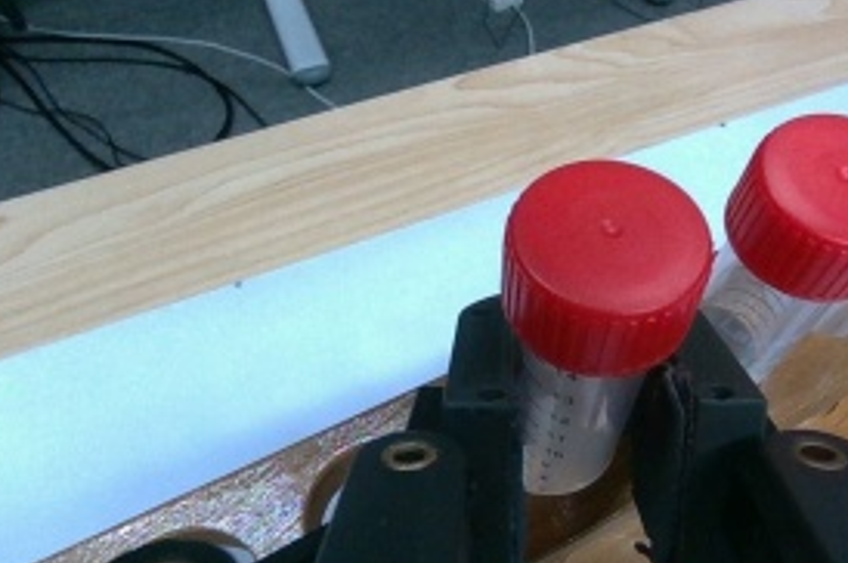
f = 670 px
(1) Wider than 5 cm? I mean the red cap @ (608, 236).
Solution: no
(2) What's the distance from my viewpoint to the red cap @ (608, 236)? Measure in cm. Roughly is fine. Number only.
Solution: 7
